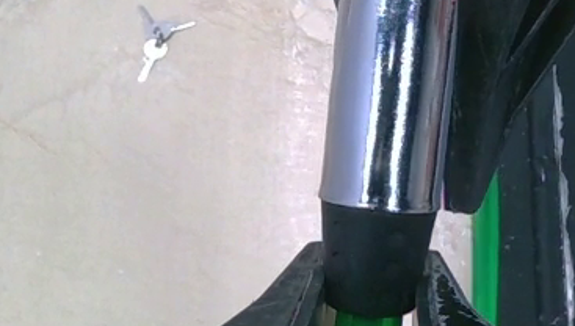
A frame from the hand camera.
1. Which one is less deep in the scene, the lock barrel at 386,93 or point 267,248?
the lock barrel at 386,93
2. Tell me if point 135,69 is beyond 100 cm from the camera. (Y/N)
N
